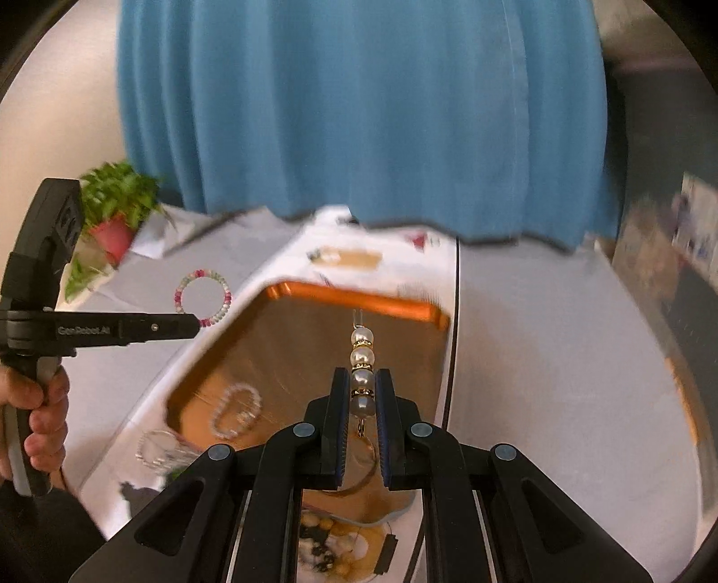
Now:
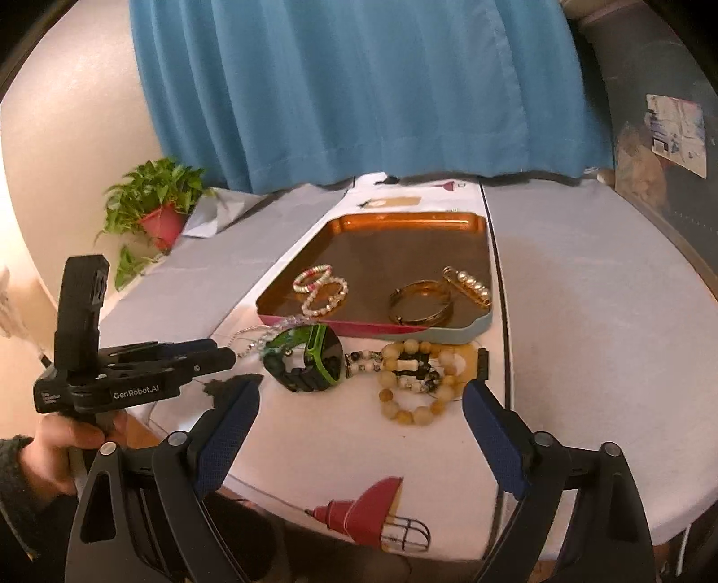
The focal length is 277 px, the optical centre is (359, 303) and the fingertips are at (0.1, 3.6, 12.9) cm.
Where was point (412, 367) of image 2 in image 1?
[306, 549]
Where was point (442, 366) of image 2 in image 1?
[340, 549]
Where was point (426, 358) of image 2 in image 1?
[324, 536]
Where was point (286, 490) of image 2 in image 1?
out of view
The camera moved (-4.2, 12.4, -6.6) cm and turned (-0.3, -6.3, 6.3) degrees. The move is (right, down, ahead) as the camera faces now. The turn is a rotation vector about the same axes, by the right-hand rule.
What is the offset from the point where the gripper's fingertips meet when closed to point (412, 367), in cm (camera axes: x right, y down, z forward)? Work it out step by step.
In image 1: (306, 549)
Lens distortion: too large to triangulate
Depth by eye ≈ 20.0 cm
Right of the camera ≈ 3.9 cm
Down from the camera ≈ 4.8 cm
From the fingertips = (right, down, depth) - fingertips = (3.9, 4.8, 20.0) - (0.1, 3.6, 12.9) = (3.8, 1.2, 7.1) cm
Between the fingers? no
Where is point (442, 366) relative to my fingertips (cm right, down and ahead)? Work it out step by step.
In image 1: (340, 549)
Lens distortion: too large to triangulate
Depth by eye ≈ 20.3 cm
Right of the camera ≈ 6.4 cm
Down from the camera ≈ 4.9 cm
From the fingertips = (right, down, depth) - fingertips = (6.4, 4.9, 20.3) - (0.1, 3.6, 12.9) = (6.3, 1.3, 7.4) cm
Between the fingers? no
